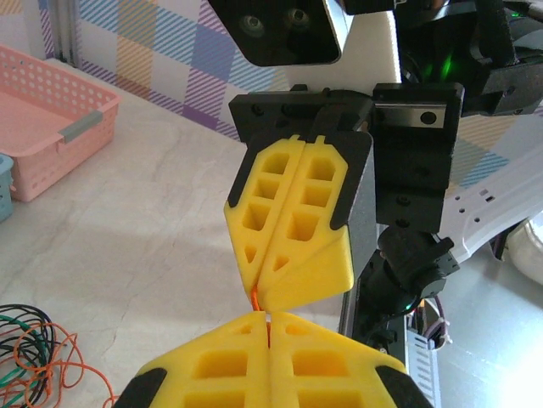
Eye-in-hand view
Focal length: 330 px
1. closer one? point (119,201) / point (114,14)
Point (119,201).
2. Depth to point (488,354), please. Use centimetres.
47.8 centimeters.
3. Between point (374,99) and point (62,19), how far is it in centimetres?
80.9 centimeters.
4. What depth does the camera see point (64,118) at in centimetres?
56.0 centimeters.
5. How far is point (374,99) from me, looking through this camera in centimetres?
14.3 centimeters.
6. Range to point (62,19) in centimetres?
69.6 centimeters.
7. What's the camera's distance to point (341,73) in centimetres?
14.5 centimeters.
8. Report the point-to-point distance between point (488,354) and point (114,14). Use centimetres.
90.9 centimeters.
